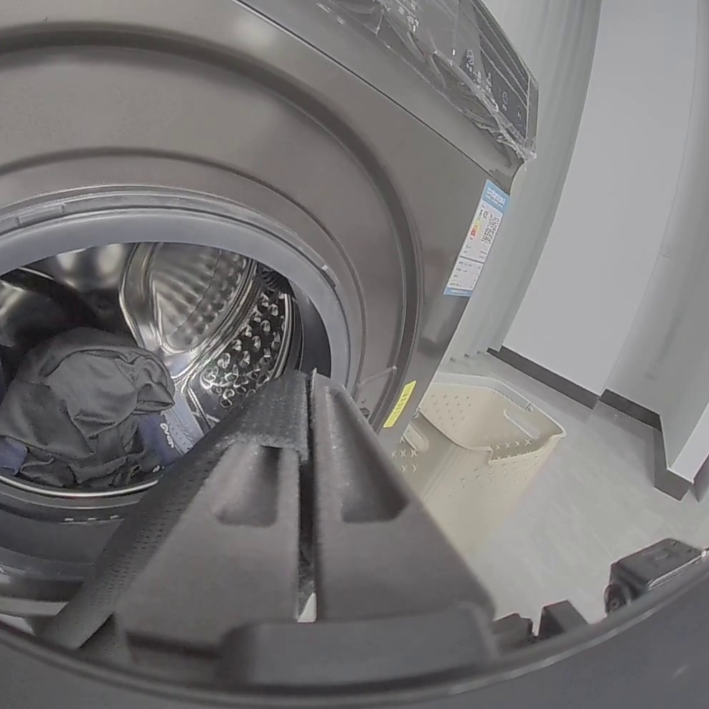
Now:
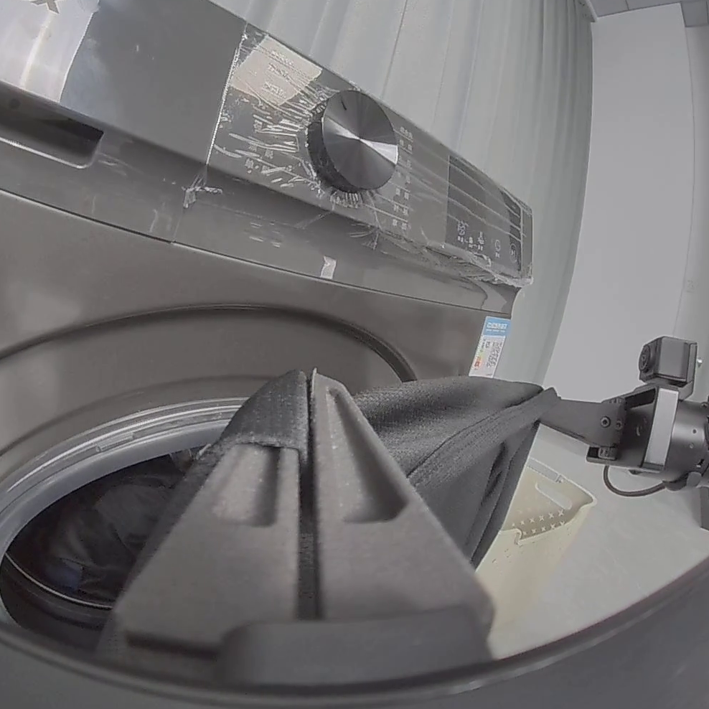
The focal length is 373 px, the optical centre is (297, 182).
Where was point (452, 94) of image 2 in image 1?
hidden
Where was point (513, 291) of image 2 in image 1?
[516, 162]
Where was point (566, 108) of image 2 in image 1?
[568, 52]
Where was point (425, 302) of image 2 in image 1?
[427, 127]
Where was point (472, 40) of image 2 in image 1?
out of view
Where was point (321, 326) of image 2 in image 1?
[310, 116]
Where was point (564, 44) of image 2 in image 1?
out of view
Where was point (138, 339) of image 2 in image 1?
[87, 74]
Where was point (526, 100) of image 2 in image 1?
[529, 34]
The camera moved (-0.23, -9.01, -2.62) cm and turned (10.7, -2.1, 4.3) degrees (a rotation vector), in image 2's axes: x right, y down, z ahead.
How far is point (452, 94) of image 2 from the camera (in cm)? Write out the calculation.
Match in image 1: hidden, so can't triangulate
Depth ≈ 117.3 cm
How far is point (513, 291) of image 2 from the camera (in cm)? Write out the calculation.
Match in image 1: (516, 162)
Lens distortion: too large to triangulate
Depth ≈ 35.4 cm
